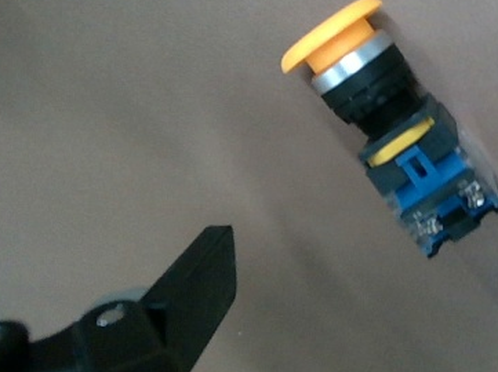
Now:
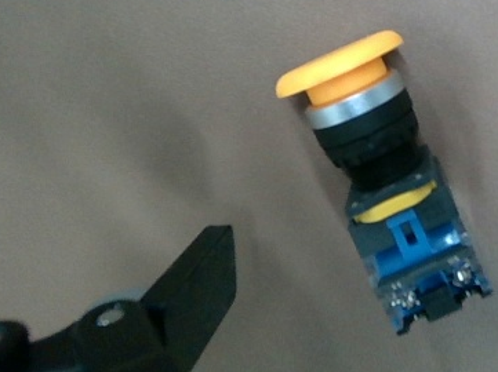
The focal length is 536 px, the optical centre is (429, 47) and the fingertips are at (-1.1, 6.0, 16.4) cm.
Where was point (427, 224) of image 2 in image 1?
[432, 156]
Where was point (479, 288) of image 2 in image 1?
[493, 206]
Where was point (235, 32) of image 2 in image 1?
[241, 28]
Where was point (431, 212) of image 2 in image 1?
[433, 145]
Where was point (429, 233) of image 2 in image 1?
[436, 164]
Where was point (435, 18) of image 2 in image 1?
out of view
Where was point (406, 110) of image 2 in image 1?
[396, 61]
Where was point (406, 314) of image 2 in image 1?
[435, 241]
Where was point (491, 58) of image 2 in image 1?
[473, 2]
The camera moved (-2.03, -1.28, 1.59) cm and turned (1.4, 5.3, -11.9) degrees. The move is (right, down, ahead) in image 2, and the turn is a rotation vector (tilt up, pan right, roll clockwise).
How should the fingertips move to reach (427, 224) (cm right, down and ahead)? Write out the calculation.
Same point in image 1: (432, 156)
Lens distortion: small
Corrected for the turn = (432, 156) rotated by (-1.4, -5.3, 11.9) degrees = (358, 163)
Shift in x = 358 − 427 = -69 px
Pixels from centre = 358 − 429 = -71 px
Depth = (focal length × move right − pixels from centre × move ahead) ÷ shift = (536 × (-2.03) − (-71) × 1.59) ÷ (-69) = (-1088.08 − (-112.89)) ÷ (-69) = -975.19 ÷ (-69) = 14.1 cm
Right of the camera = (x − centre x) × depth ÷ focal length = (427 − 429) × 14.1 ÷ 536 = -0.1 cm
Down from the camera = (y − centre y) × depth ÷ focal length = (224 − 47) × 14.1 ÷ 536 = 4.7 cm
From the fingertips = (right, down, depth) − fingertips = (-0.1, 4.7, 14.1) − (-1.1, 6.0, 16.4) = (1.0, -1.3, -2.3) cm
Would the fingertips close on that exact spot? maybe
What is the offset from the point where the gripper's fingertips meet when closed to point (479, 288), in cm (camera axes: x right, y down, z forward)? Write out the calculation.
Same point in image 1: (493, 206)
Lens distortion: small
Corrected for the turn = (493, 206) rotated by (-1.4, -5.3, 11.9) degrees = (408, 224)
Shift in x = 408 − 479 = -71 px
Pixels from centre = 408 − 429 = -21 px
Depth = (focal length × move right − pixels from centre × move ahead) ÷ shift = (536 × (-2.03) − (-21) × 1.59) ÷ (-71) = (-1088.08 − (-33.39)) ÷ (-71) = -1054.69 ÷ (-71) = 14.9 cm
Right of the camera = (x − centre x) × depth ÷ focal length = (479 − 429) × 14.9 ÷ 536 = 1.4 cm
Down from the camera = (y − centre y) × depth ÷ focal length = (288 − 47) × 14.9 ÷ 536 = 6.7 cm
From the fingertips = (right, down, depth) − fingertips = (1.4, 6.7, 14.9) − (-1.1, 6.0, 16.4) = (2.5, 0.7, -1.5) cm
Would the fingertips close on that exact spot? maybe
